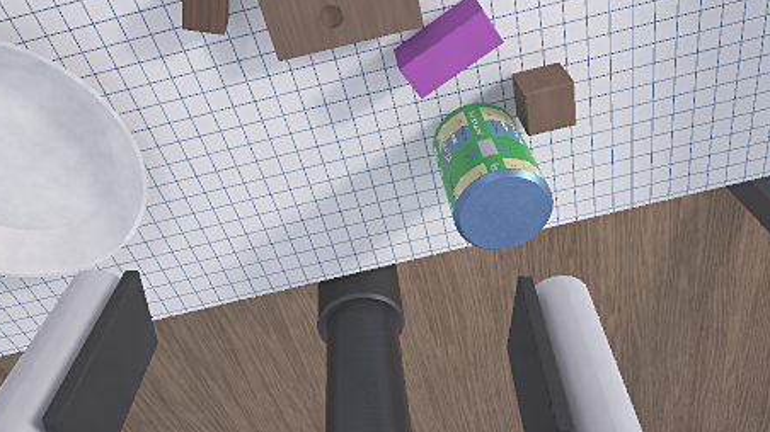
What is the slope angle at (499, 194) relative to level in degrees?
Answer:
about 0°
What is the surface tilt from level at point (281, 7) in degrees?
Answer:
about 0°
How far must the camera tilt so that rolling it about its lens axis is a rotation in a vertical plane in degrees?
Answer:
about 53°
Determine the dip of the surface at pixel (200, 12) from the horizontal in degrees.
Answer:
about 0°
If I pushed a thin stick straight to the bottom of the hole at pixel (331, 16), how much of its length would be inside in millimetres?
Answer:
about 4 millimeters
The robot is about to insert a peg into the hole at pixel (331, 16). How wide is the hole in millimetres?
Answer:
about 17 millimeters
